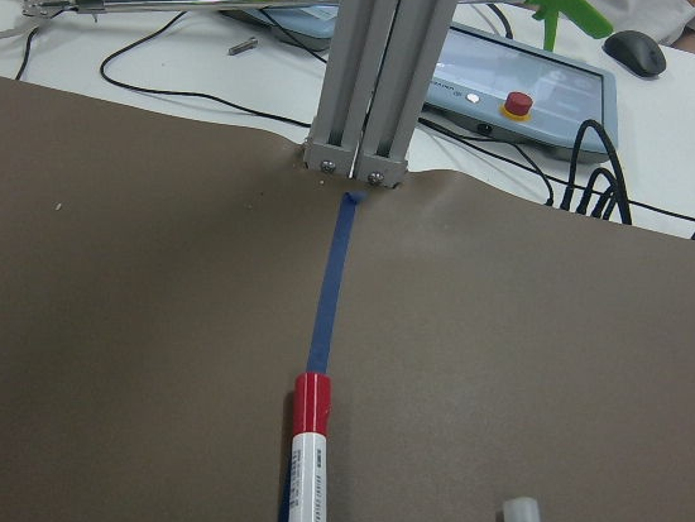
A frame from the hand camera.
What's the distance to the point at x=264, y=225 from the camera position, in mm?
The depth is 357 mm.

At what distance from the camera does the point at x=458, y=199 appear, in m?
Around 0.407 m.

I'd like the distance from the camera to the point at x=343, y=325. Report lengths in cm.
Somewhere near 31.7 cm.

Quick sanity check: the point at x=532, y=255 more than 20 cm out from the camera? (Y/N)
Y

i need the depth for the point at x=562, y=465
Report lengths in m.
0.286 m or so.

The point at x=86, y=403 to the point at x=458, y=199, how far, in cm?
26.4 cm or so.

